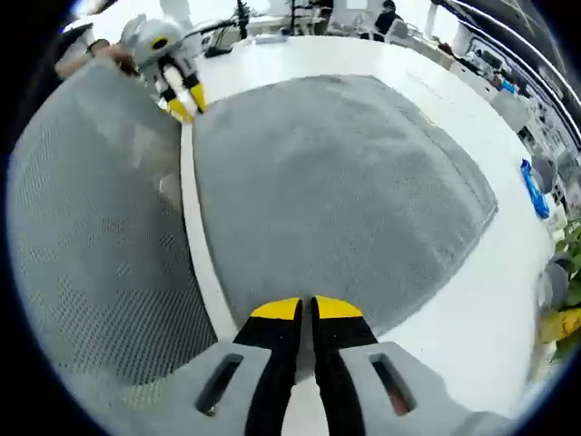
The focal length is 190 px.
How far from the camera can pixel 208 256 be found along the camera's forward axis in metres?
0.142

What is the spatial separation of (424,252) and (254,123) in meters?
0.239

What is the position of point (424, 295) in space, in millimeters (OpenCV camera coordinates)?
(109, 74, 132)

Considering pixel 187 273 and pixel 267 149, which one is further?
pixel 267 149

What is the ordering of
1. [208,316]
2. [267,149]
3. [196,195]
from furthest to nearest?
[267,149]
[196,195]
[208,316]

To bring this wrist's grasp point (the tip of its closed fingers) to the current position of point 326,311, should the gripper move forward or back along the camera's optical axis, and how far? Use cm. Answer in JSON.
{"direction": "back", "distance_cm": 4.2}

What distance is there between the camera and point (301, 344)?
4.52 inches

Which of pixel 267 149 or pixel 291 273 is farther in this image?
pixel 267 149

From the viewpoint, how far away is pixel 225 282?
0.134 metres

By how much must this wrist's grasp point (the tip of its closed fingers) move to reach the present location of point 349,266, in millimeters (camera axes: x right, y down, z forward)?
(27, -12, 16)

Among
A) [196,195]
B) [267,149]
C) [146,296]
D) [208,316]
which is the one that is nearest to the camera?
[146,296]

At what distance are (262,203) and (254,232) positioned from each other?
0.088ft

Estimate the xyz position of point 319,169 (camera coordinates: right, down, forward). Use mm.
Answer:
(18, -41, 185)

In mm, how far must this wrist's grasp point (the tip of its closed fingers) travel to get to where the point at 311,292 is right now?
9

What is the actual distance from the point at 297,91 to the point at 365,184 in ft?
0.650

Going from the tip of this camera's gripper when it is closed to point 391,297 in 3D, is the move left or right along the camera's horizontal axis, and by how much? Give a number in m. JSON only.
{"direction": "right", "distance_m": 0.062}

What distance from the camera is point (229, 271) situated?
0.453ft

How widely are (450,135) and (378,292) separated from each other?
1.025 ft

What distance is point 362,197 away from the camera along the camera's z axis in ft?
0.563

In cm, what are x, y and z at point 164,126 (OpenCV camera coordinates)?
(-18.9, -11.8, 19.7)

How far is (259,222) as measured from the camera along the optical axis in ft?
0.520

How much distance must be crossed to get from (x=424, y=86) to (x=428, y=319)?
0.539 metres

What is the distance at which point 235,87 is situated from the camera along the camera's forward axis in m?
0.275

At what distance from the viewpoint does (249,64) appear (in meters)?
0.343

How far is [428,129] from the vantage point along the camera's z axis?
0.243 meters

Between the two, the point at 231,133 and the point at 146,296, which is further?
the point at 231,133

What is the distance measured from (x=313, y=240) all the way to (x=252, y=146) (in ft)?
0.402
